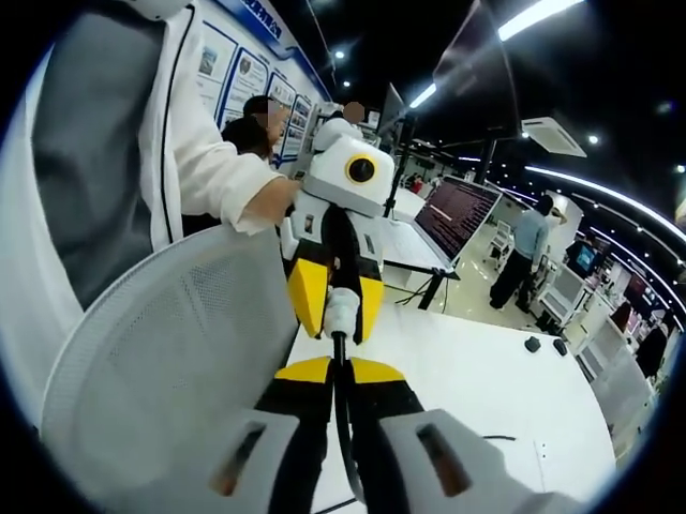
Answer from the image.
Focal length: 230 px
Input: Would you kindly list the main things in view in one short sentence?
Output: There are gripper jaws, a black cable, a white table, a mesh chair, a laptop, wall posters, ceiling lights and several people.
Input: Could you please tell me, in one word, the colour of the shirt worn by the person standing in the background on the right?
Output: Blue
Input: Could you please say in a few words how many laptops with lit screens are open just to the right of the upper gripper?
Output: Just one laptop
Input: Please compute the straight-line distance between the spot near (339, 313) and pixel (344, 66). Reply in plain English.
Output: Around 416.9 centimeters.
